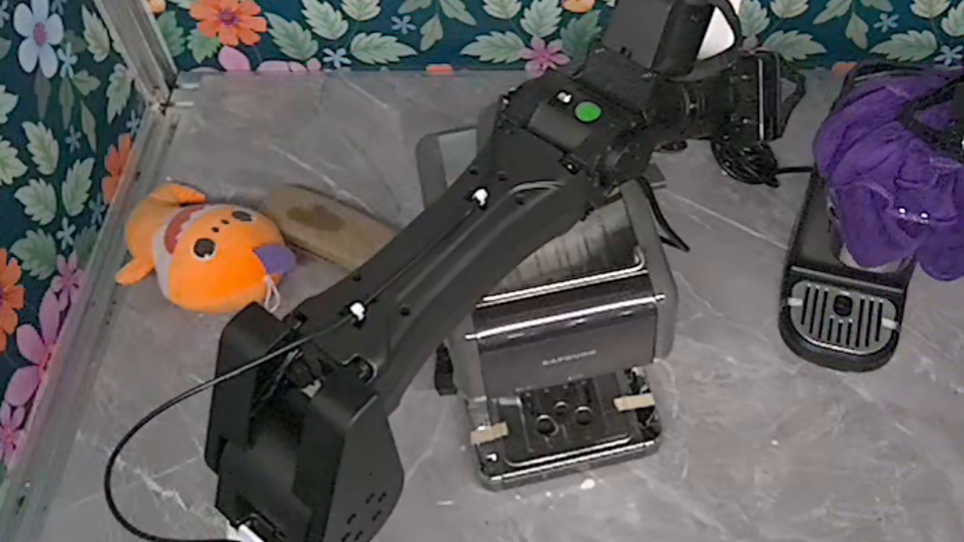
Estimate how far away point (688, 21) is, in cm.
64.0
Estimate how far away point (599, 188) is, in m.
0.615
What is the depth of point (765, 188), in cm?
111.1
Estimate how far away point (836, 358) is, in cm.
97.9
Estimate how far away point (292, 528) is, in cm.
51.9
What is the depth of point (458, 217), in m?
0.564
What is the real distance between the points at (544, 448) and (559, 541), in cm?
8.0
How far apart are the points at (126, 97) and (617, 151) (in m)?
0.840
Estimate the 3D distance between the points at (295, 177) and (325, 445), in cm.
69.8
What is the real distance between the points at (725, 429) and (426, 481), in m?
0.278
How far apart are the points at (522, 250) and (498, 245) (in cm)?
2.5
